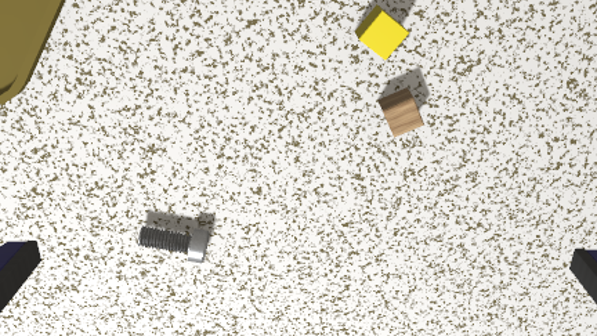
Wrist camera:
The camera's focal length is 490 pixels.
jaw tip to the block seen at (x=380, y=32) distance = 30 cm.
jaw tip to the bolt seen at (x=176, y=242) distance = 39 cm.
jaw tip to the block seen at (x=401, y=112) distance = 32 cm.
